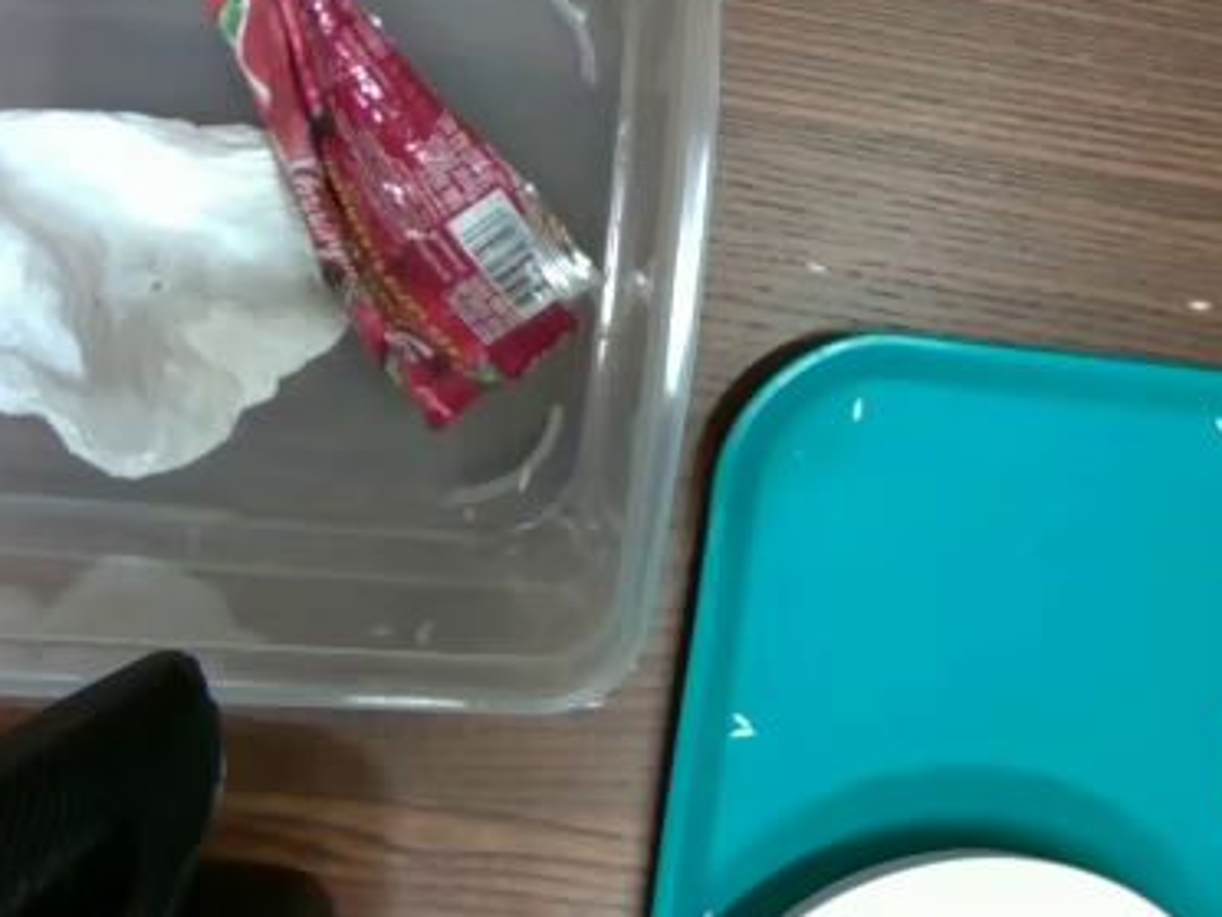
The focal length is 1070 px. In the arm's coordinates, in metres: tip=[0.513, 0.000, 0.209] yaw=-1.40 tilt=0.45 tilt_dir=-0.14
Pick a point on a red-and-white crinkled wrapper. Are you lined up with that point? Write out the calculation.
Red-and-white crinkled wrapper: pixel (458, 271)
Going straight down, the gripper lands at: (640, 496)
Gap right in the picture ~ -0.043 m
Gap up in the picture ~ 0.045 m
Picture right, in the arm's axes = (cos(yaw), sin(yaw)) = (cos(-1.40), sin(-1.40)) = (0.170, -0.985)
Picture up, in the arm's axes = (-sin(yaw), cos(yaw)) = (0.985, 0.170)
Move = gap right * picture right + gap up * picture up = -0.043 * (0.170, -0.985) + 0.045 * (0.985, 0.170) = (0.037, 0.050) m
Goal = tip + move = (0.513, 0.000) + (0.037, 0.050) = (0.550, 0.050) m
Distance to move = sqrt(0.037**2 + 0.050**2) = 0.062 m
Lined up (within 0.02 m)? 0.062 >= 0.02, so no
